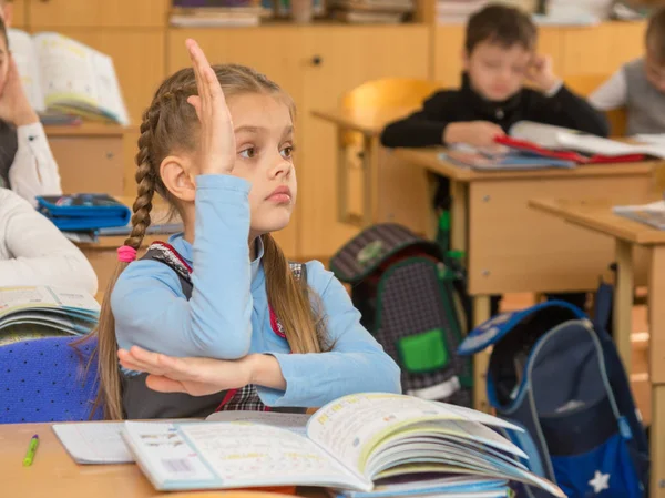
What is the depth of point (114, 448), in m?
1.62
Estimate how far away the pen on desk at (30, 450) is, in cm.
155.3
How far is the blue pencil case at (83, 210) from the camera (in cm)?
336.2
